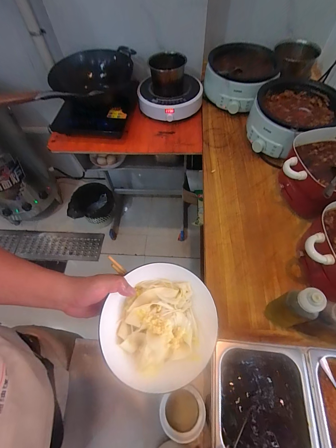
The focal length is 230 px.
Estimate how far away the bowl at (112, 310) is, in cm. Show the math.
Opposite edges: (158, 262), (158, 393)
Real size ≈ 22.6 cm
Apparent size = 393 - 262 = 131 px
Depth = focal length × real size / apparent size = 230 × 22.6 / 131 = 39.7 cm
